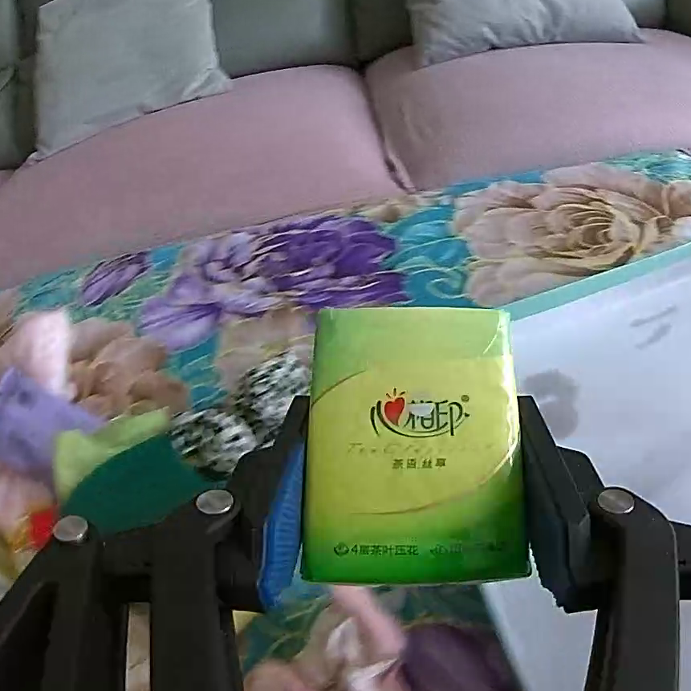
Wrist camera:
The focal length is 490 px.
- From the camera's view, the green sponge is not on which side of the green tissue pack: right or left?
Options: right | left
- right
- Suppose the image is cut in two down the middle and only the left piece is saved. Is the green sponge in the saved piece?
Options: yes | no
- yes
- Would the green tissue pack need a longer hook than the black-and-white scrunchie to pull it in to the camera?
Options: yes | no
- no
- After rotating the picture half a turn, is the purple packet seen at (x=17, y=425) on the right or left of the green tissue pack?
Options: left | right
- right
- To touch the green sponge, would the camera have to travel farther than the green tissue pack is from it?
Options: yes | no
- yes
